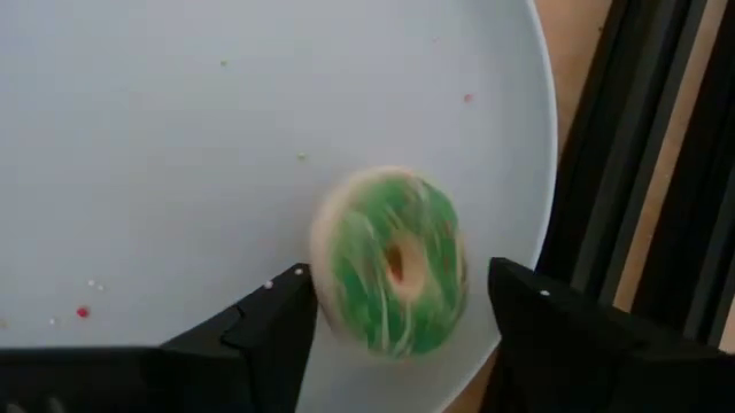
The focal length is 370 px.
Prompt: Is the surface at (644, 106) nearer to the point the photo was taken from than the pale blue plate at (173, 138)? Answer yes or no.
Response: No.

